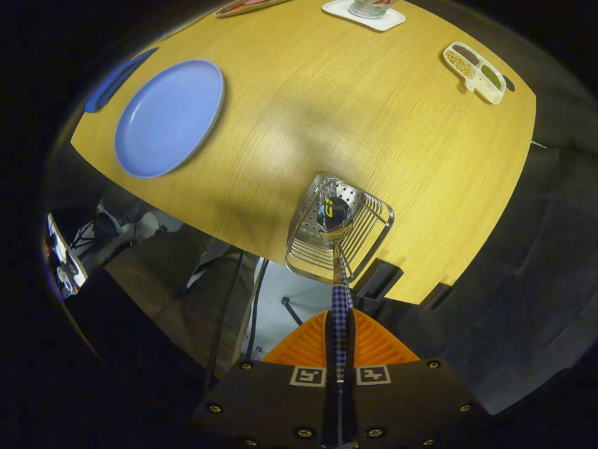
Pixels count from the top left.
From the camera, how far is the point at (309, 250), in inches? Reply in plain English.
11.8 inches.
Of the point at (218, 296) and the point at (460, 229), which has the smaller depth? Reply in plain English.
It's the point at (460, 229).
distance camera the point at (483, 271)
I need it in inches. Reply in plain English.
Looks like 16.8 inches.
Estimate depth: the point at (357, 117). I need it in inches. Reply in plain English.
Depth: 8.8 inches.
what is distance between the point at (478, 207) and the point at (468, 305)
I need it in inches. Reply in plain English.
Straight line: 18.2 inches.
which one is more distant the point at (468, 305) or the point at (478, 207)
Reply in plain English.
The point at (468, 305), it's more distant.
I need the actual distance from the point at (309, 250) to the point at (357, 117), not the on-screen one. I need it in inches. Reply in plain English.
About 8.8 inches, straight-line.
